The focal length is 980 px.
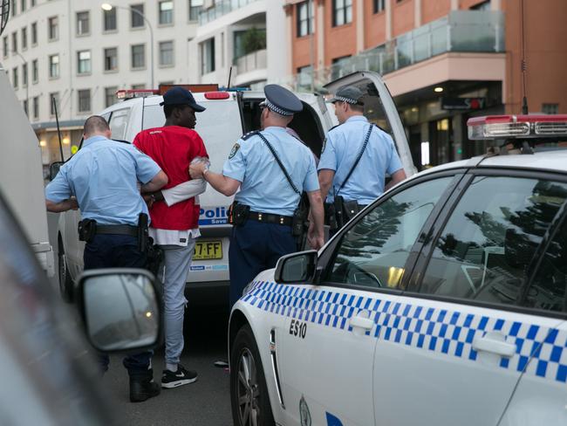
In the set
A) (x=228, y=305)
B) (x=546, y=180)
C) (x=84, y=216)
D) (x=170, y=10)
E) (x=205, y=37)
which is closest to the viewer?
(x=546, y=180)

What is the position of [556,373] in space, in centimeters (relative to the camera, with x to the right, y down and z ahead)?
(74, 43, 264)

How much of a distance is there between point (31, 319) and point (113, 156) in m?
4.67

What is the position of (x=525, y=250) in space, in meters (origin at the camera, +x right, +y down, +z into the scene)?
(0.79, 0.12, 3.17)

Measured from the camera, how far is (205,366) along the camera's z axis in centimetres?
745

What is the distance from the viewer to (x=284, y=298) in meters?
4.59

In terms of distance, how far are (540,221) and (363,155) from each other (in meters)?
4.29

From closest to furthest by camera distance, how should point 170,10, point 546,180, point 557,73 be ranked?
point 546,180 → point 557,73 → point 170,10

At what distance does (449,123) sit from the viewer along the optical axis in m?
31.9

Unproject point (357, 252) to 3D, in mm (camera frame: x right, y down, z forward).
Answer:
(316, 170, 4184)

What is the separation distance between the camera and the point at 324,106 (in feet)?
27.7

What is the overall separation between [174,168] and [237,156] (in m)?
0.52

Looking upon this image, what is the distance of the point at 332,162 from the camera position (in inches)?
290

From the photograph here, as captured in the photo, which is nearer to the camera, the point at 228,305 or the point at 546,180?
the point at 546,180

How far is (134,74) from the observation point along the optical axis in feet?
245

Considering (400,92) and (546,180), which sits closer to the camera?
(546,180)

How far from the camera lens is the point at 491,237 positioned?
3.40 metres

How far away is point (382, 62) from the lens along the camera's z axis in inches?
1217

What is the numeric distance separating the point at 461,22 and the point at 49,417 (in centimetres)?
2676

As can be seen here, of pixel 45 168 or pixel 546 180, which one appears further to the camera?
pixel 45 168

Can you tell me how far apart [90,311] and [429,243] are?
5.88 ft

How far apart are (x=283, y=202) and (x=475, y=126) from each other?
111 inches

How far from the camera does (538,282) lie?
2988 mm
